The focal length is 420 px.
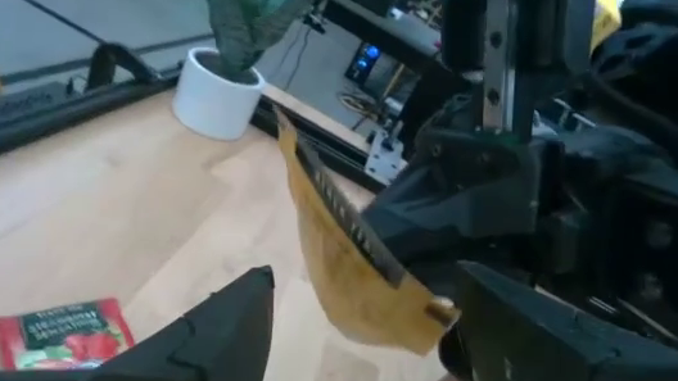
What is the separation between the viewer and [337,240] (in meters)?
0.10

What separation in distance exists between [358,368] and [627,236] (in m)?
0.23

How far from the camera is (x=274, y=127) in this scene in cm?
56.3

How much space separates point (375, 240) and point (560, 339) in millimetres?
44

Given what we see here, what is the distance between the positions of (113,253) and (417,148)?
0.24 meters

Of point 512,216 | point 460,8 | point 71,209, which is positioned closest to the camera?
point 512,216

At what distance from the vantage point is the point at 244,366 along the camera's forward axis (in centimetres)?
7.8

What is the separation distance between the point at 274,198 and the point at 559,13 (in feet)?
1.18

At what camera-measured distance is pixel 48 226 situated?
11.30 inches

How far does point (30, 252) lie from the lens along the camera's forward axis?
26.4 cm

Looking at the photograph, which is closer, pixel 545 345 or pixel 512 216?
pixel 545 345

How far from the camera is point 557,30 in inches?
5.27

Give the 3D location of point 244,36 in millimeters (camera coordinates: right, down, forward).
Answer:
(-102, -165, 444)

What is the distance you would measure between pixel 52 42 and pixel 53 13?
433 mm

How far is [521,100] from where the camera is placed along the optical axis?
6.12 inches

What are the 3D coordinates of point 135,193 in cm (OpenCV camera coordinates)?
(-17.9, 0.2, 35.6)

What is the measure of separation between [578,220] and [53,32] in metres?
2.90

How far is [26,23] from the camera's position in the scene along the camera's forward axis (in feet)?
7.33

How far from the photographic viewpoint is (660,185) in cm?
13.6

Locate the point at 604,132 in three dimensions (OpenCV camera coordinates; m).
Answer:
(0.109, -0.024, 0.176)

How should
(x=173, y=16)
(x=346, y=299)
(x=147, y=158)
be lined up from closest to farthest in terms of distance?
(x=346, y=299), (x=147, y=158), (x=173, y=16)

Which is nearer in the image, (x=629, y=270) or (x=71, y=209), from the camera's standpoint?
(x=629, y=270)
